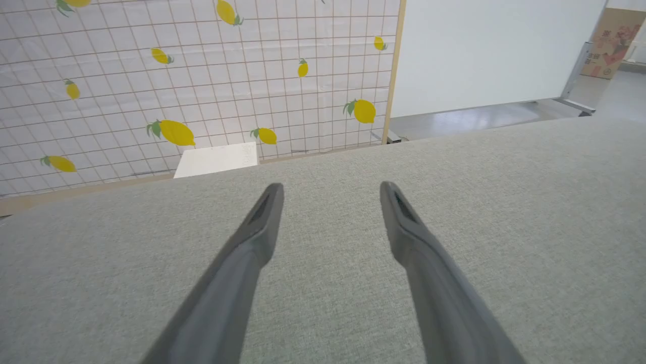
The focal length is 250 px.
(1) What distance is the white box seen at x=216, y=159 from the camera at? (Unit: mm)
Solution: 717 mm
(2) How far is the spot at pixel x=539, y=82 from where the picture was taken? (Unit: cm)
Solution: 119 cm
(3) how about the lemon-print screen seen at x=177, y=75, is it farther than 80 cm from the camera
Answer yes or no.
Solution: No
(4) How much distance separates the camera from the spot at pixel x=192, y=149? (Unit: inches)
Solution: 30 in
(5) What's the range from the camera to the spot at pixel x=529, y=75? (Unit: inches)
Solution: 45 in
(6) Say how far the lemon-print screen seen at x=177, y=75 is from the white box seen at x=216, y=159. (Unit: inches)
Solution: 9 in
